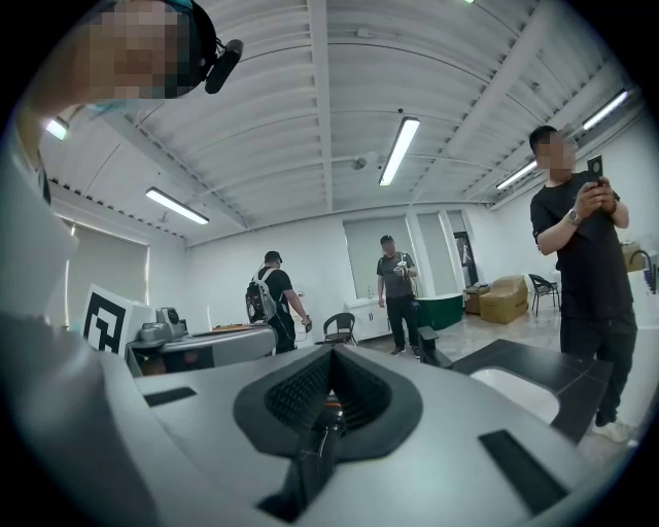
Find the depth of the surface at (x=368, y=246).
The surface at (x=368, y=246) sits about 3.257 m away.
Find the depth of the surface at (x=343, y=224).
The surface at (x=343, y=224) sits about 3.328 m away.
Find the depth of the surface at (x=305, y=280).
The surface at (x=305, y=280) sits about 3.055 m away.
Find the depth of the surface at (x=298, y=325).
The surface at (x=298, y=325) sits about 2.696 m away.
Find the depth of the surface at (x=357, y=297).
The surface at (x=357, y=297) sits about 3.060 m away.
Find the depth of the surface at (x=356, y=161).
The surface at (x=356, y=161) sits about 1.644 m away.
